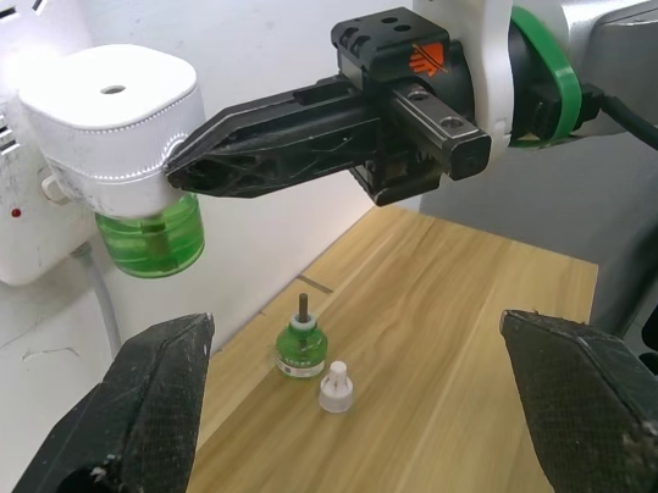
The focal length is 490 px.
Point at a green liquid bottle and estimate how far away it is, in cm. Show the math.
Position in the image: (150, 238)
Edge pixels: (107, 250), (203, 230)
Size in pixels = sqrt((203 - 107)^2 + (250 - 230)^2) = 98 px
True size ≈ 4.0 cm
Distance = focal length * true size / size in pixels = 490 * 4.0 / 98 = 20.0 cm
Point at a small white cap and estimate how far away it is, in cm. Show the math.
Position in the image: (335, 388)
Edge pixels: (320, 386), (353, 386)
Size in pixels = 353 - 320 = 33 px
True size ≈ 2.6 cm
Distance = focal length * true size / size in pixels = 490 * 2.6 / 33 = 38.6 cm
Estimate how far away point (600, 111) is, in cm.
17.8
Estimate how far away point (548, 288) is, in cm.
54.4
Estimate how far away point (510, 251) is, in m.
0.604
